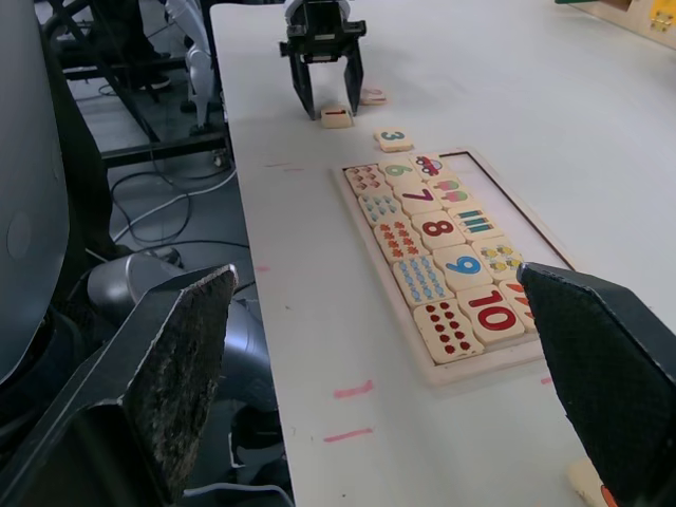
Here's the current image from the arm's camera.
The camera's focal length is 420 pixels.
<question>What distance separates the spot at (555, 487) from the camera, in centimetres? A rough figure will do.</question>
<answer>Estimated at 17 centimetres.</answer>
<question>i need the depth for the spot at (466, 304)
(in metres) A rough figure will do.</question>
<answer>About 0.23 metres.</answer>
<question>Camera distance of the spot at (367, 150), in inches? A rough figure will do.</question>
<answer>The spot at (367, 150) sits about 14 inches away.</answer>
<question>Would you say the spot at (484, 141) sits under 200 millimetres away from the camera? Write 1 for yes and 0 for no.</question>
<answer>0</answer>
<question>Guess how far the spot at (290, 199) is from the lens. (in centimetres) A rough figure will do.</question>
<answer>It's roughly 31 centimetres from the lens.</answer>
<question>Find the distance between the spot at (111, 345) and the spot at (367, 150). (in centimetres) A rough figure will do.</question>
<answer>approx 32 centimetres</answer>
